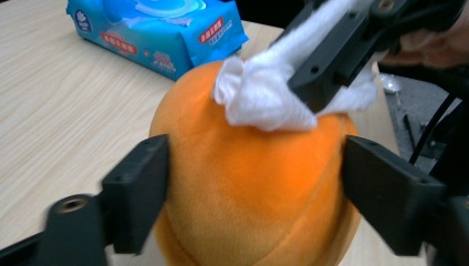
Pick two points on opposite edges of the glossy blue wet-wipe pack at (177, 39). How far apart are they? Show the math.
Physical span ≈ 20.4 cm
Edges: (90, 39), (247, 39)
Span in pixels = 247 - 90 = 157 px
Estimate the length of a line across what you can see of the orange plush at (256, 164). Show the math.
Physical span ≈ 6.2 cm
Edges: (170, 164), (340, 164)
Span in pixels = 340 - 170 = 170 px
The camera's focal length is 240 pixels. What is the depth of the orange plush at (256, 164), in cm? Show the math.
Distance from the camera = focal length * physical span / span in pixels = 240 * 6.2 / 170 = 8.8 cm
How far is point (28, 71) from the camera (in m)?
0.274
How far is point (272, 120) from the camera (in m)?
0.082
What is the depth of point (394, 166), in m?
0.069
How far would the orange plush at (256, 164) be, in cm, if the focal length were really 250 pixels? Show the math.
Distance from the camera = focal length * physical span / span in pixels = 250 * 6.2 / 170 = 9.1 cm
